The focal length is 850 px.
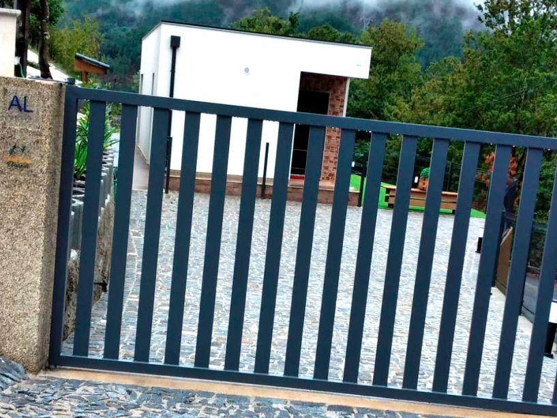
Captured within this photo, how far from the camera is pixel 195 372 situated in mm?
5437

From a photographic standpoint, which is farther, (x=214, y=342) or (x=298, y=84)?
(x=298, y=84)

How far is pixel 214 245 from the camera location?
17.5 feet

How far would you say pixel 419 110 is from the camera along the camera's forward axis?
4599 centimetres

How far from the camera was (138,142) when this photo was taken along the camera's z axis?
2663 centimetres

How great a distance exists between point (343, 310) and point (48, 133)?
4.67 meters

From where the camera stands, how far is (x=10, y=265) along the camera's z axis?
5.25 meters

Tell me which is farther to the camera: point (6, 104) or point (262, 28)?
point (262, 28)

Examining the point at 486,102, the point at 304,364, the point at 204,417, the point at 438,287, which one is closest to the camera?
the point at 204,417

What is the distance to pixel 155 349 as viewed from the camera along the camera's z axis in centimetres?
657

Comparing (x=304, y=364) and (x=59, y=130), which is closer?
(x=59, y=130)

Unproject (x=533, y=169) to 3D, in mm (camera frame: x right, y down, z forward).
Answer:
(1599, -248, 5334)

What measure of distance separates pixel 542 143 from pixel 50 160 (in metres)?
2.98

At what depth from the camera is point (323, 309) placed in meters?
5.42

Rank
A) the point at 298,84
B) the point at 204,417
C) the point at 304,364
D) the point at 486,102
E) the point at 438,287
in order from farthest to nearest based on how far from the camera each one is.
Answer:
1. the point at 486,102
2. the point at 298,84
3. the point at 438,287
4. the point at 304,364
5. the point at 204,417

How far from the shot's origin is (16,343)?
17.4ft

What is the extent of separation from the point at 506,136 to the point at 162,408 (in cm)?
262

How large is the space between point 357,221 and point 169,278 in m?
8.49

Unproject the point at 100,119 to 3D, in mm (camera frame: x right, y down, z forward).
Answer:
(-1103, -552, 5365)

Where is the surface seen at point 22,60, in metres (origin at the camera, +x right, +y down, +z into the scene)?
(-3.78, -2.19, 12.84)

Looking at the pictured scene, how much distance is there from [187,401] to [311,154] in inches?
66.2

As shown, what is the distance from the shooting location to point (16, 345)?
17.4 ft

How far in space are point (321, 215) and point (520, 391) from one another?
36.3 feet
